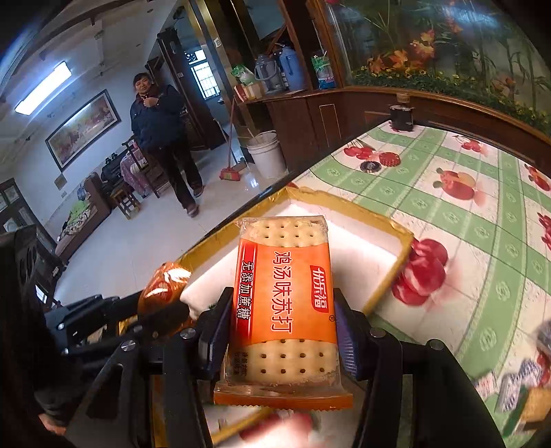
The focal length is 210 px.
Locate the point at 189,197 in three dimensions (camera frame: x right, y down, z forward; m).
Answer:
(-0.863, -0.377, 1.855)

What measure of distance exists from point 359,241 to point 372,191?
10.0 cm

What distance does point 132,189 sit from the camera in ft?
9.522

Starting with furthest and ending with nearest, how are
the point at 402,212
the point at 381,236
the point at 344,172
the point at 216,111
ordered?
the point at 216,111 → the point at 344,172 → the point at 402,212 → the point at 381,236

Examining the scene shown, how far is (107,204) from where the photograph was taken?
123.13 inches

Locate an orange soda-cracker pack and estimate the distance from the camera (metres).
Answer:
[286, 296], 0.105 metres

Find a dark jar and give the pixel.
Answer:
(401, 115)

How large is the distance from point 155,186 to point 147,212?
52.7 cm

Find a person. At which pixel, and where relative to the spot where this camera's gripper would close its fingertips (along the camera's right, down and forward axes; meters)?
(162,138), offset (-1.051, -0.914, 1.389)

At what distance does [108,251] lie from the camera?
6.949 ft

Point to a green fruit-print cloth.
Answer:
[465,214]

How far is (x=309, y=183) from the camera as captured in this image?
322 millimetres

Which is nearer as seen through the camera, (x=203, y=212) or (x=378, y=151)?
(x=378, y=151)

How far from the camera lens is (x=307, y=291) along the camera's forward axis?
107mm

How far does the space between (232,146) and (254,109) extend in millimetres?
700

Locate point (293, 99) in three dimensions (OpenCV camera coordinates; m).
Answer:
(0.082, -0.922, 1.198)

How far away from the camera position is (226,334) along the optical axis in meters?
0.089

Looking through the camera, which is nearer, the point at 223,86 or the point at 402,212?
the point at 402,212

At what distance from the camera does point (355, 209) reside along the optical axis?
205 millimetres

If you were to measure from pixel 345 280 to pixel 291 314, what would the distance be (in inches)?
4.48

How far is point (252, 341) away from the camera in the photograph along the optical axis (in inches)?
3.63
